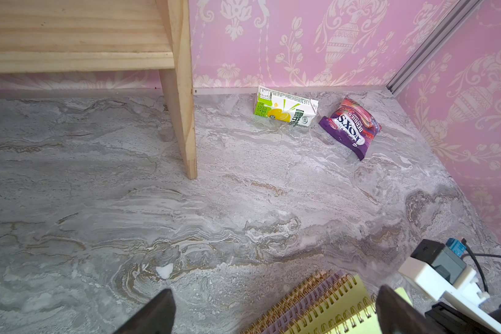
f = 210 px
**Question:** In order to align with the small green-white carton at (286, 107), should the arm translate left or right?
A. right
B. left
**Answer:** A.

**Question:** How far back from the lens is the small green-white carton?
A. 25.3 centimetres
B. 44.3 centimetres
C. 77.5 centimetres
D. 14.4 centimetres
**Answer:** B.

**Question:** In the wrist camera, up or down from the end effector centerline, how far is the small green-white carton? In centimetres, please.
**Answer:** 1.9 centimetres up

